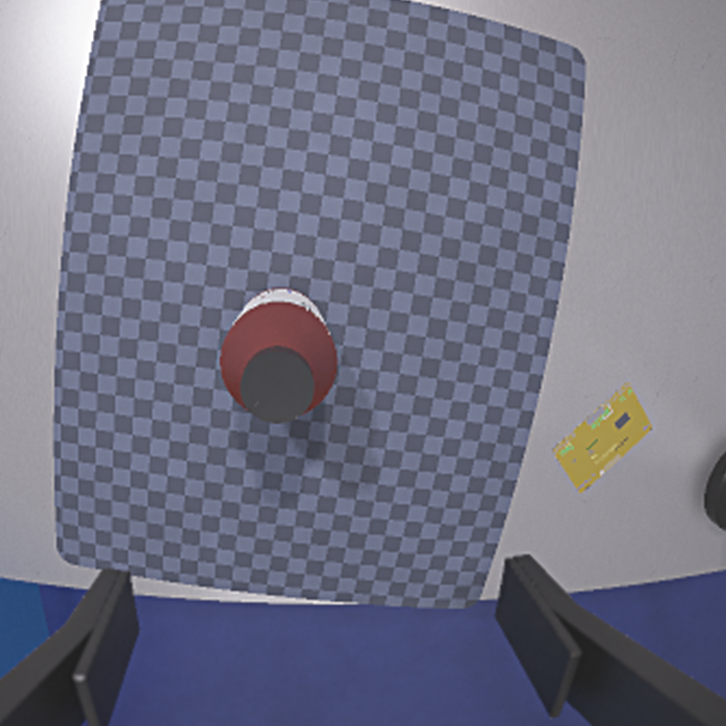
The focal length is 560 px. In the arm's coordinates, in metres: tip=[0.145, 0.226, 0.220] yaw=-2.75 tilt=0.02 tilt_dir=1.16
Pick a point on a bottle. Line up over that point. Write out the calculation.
Bottle: at (279, 368)
Where the gripper would land: (302, 410)
Gap right in the picture ≈ -0.011 m
Gap up in the picture ≈ 0.029 m
Picture right, in the arm's axes = (cos(yaw), sin(yaw)) = (cos(-2.75), sin(-2.75)) = (-0.924, -0.382)
Picture up, in the arm's axes = (-sin(yaw), cos(yaw)) = (0.382, -0.924)
Move = gap right × picture right + gap up × picture up = -0.011 × (-0.924, -0.382) + 0.029 × (0.382, -0.924) = (0.021, -0.023) m
New position = tip + move = (0.145, 0.226) + (0.021, -0.023) = (0.166, 0.203) m
Length of the move = √(0.021² + (-0.023)²) = 0.031 m
Already lined up (within 0.02 m)? 0.031 ≥ 0.02, so no
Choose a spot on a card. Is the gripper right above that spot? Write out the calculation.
Card: at (603, 437)
Where the gripper would land: (302, 410)
Gap right in the picture ≈ 0.248 m
Gap up in the picture ≈ -0.066 m
Picture right, in the arm's axes = (cos(yaw), sin(yaw)) = (cos(-2.75), sin(-2.75)) = (-0.924, -0.382)
Picture up, in the arm's axes = (-sin(yaw), cos(yaw)) = (0.382, -0.924)
Move = gap right × picture right + gap up × picture up = 0.248 × (-0.924, -0.382) + (-0.066) × (0.382, -0.924) = (-0.254, -0.034) m
New position = tip + move = (0.145, 0.226) + (-0.254, -0.034) = (-0.109, 0.192) m
Length of the move = √((-0.254)² + (-0.034)²) = 0.256 m
Lined up (within 0.02 m)? 0.256 ≥ 0.02, so no
